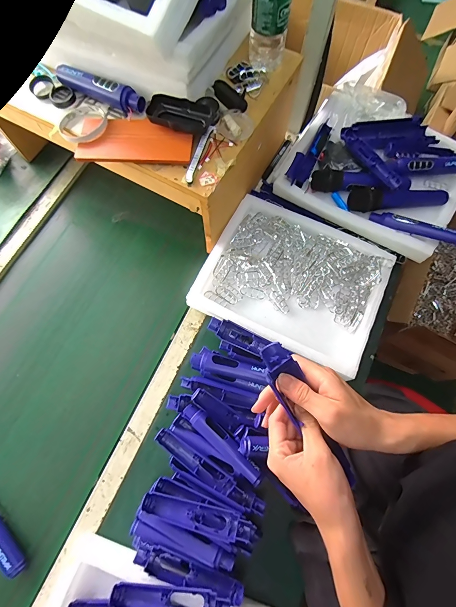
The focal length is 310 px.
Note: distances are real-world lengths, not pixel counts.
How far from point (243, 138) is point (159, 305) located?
36.6 cm

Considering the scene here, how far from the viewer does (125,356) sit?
0.65 metres

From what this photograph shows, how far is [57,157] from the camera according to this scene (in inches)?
30.69

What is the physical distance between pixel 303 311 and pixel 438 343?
0.44 meters

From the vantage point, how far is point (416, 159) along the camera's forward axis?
656 millimetres

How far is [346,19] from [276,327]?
116.3cm

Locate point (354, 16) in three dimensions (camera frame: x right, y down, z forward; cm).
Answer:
(42.7, -97.5, 104.1)

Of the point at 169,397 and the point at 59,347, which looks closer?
the point at 169,397

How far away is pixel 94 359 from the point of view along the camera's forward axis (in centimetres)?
64.2

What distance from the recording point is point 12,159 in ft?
2.58

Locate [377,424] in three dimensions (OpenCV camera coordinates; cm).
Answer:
(15.1, 12.3, 31.0)

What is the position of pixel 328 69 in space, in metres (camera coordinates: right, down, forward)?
(0.392, -0.916, 1.200)

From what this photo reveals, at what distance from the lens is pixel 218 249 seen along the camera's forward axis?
2.143ft

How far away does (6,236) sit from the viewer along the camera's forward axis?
713 millimetres

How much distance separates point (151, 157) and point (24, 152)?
44.8 cm

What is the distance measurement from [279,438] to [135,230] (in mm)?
571

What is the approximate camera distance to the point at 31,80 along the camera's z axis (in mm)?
571

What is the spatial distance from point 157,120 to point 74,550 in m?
0.73

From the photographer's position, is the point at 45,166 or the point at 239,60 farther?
the point at 45,166

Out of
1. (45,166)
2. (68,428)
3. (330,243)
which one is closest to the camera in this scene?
(68,428)

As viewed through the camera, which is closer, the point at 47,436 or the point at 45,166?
the point at 47,436

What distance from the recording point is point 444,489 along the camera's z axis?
27.7 centimetres

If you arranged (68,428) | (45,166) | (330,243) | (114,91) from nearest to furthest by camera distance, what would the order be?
(114,91) < (68,428) < (330,243) < (45,166)
